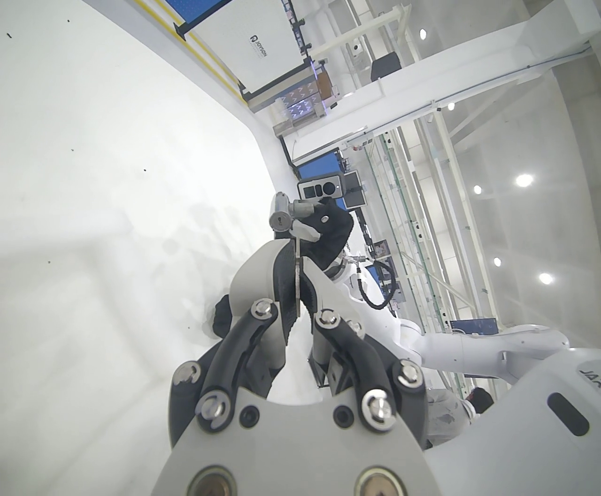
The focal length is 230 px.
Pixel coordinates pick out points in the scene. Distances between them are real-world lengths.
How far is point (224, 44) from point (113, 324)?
3446 mm

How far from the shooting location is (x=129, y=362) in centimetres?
17.1

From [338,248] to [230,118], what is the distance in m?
0.57

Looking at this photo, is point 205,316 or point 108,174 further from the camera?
point 205,316

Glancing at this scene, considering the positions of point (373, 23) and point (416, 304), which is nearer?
point (373, 23)

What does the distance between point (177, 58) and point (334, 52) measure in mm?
3544

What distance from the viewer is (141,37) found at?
1.59 m

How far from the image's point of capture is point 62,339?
137mm

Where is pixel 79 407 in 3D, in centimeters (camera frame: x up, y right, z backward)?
(-9.7, -14.0, -13.1)

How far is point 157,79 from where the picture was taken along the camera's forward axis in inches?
13.48

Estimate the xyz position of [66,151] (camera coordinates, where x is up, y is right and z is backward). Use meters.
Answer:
(0.096, -0.206, -0.186)

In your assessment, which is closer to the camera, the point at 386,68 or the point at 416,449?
the point at 416,449

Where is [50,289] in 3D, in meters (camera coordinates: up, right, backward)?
(-0.021, -0.165, -0.139)

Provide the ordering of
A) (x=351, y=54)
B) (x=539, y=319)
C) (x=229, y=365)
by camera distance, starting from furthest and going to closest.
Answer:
(x=351, y=54) > (x=539, y=319) > (x=229, y=365)

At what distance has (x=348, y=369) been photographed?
2.92 inches

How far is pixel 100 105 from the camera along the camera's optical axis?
231 mm

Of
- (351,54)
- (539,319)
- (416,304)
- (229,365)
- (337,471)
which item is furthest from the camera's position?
(416,304)

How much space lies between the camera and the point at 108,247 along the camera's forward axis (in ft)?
0.60

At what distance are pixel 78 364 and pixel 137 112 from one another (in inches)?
11.98

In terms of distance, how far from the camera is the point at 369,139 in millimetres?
4116

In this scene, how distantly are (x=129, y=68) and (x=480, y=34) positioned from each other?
5.49 meters

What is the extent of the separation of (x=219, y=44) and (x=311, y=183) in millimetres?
3276

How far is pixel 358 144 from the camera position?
13.623ft
